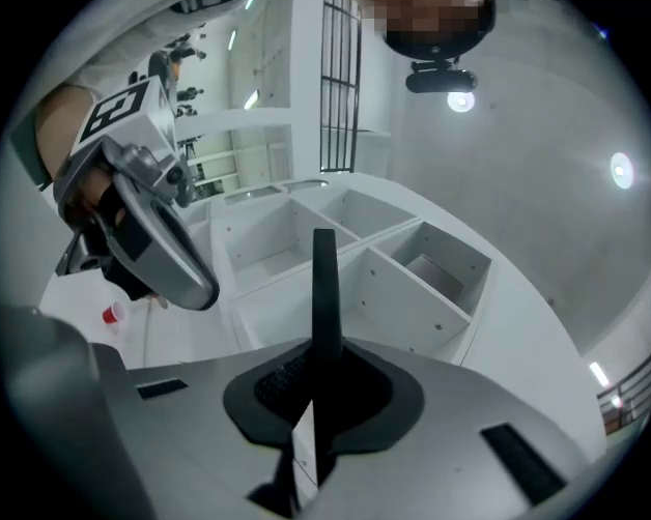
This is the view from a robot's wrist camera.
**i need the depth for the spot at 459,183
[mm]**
2178

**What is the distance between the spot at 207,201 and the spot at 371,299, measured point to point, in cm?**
82.7

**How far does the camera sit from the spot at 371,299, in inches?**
16.0

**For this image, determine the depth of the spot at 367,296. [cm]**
41.9

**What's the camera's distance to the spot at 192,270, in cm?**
8.0

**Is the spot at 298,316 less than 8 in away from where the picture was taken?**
No.

